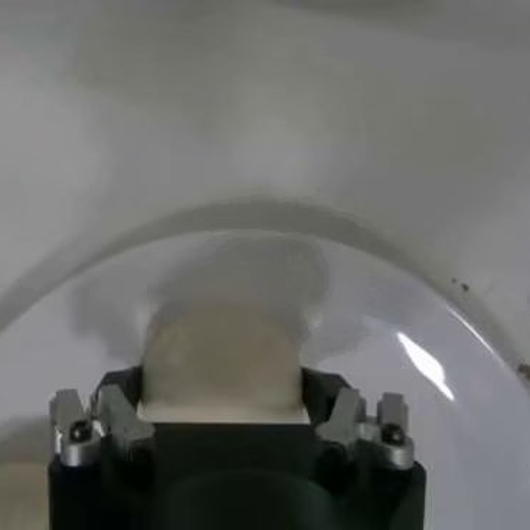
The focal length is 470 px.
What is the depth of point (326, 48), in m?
0.264
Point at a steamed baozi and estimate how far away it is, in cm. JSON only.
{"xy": [222, 353], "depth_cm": 22.7}
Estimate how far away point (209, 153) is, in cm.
25.4
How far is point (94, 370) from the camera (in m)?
0.229
